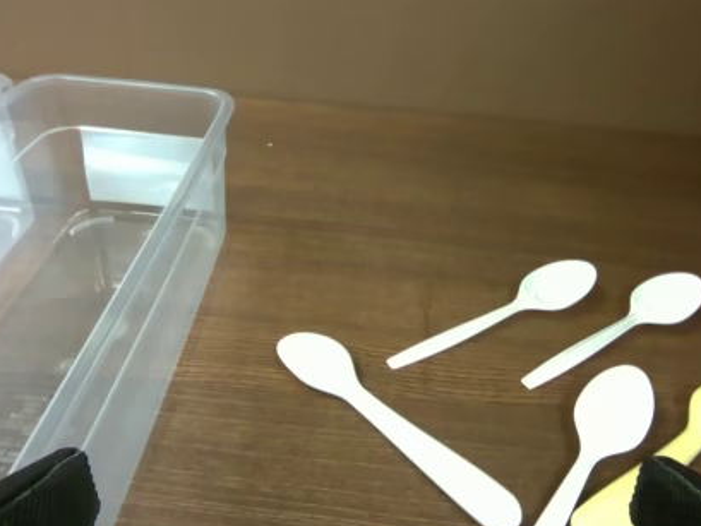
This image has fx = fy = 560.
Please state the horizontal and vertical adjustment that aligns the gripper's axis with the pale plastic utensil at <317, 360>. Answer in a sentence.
You'd move 27 mm left and 102 mm down.
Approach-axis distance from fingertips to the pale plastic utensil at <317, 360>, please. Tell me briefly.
193 mm.
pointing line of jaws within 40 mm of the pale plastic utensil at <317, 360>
no
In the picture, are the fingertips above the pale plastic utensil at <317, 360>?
No.
